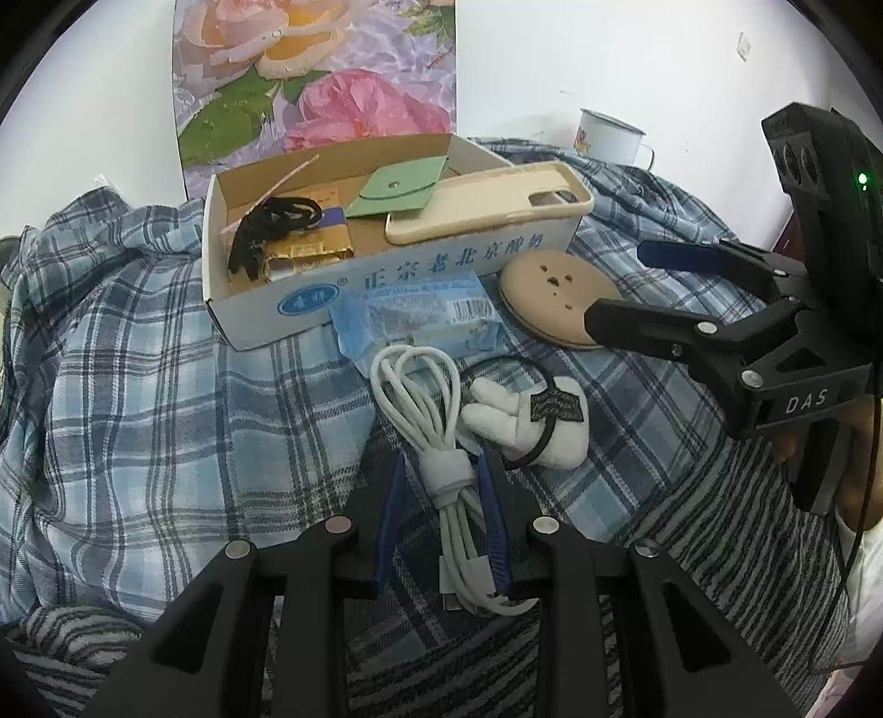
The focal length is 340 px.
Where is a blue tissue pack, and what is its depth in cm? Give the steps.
Pixel: (448, 315)
Opposite edges: (338, 338), (493, 306)
Span in pixels = √((493 − 338)² + (338 − 306)²) = 158 px
Real span ≈ 7.2 cm
Depth = focal length × real span / span in pixels = 340 × 7.2 / 158 = 15.5 cm
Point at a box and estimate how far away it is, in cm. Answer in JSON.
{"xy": [259, 312], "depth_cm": 14.1}
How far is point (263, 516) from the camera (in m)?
0.103
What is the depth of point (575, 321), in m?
0.171
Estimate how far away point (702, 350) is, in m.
0.085
